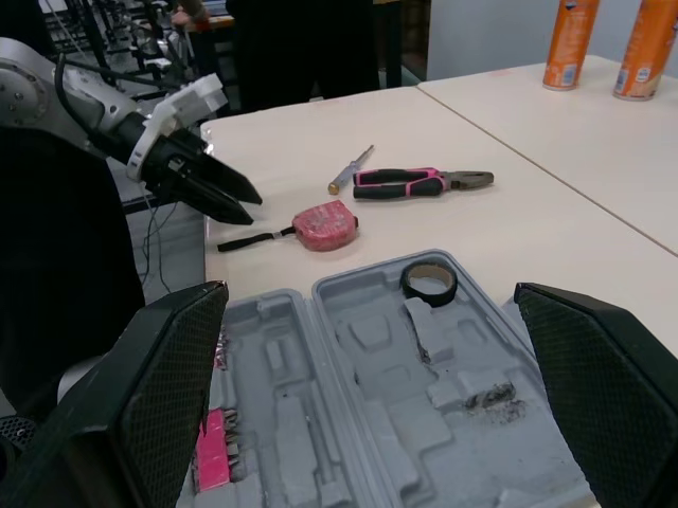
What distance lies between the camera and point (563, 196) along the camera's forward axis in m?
0.429

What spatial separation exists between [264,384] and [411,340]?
4.09 inches

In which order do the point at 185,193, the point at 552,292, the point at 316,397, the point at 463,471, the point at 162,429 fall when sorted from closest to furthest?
the point at 162,429 < the point at 552,292 < the point at 463,471 < the point at 316,397 < the point at 185,193

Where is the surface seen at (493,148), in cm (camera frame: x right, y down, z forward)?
(19.5, -13.8, 52.9)

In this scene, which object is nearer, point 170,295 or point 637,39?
point 170,295

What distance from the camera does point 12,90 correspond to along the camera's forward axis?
316mm

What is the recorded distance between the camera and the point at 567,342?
8.2 centimetres

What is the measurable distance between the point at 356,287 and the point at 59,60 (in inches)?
12.17

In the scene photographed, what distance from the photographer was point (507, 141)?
0.542 metres

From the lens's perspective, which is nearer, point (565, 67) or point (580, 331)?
point (580, 331)

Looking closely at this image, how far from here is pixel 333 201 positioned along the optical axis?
428 millimetres

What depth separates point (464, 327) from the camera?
290 mm

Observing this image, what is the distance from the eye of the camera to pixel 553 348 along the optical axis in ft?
0.288

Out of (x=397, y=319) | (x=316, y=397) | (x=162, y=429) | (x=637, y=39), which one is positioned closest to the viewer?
(x=162, y=429)

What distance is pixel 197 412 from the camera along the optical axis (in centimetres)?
8.1

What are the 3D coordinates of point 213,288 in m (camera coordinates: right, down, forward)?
(-0.030, 0.007, 0.096)

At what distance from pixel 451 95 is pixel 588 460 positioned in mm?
721

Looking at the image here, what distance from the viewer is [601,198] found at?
41.8 cm

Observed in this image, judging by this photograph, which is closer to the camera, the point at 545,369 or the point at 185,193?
the point at 545,369

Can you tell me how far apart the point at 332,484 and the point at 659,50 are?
702 mm

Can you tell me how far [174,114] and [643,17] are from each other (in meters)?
0.638

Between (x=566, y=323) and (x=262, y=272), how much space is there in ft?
1.041

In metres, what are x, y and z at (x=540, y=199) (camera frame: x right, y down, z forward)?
(0.207, -0.059, 0.427)
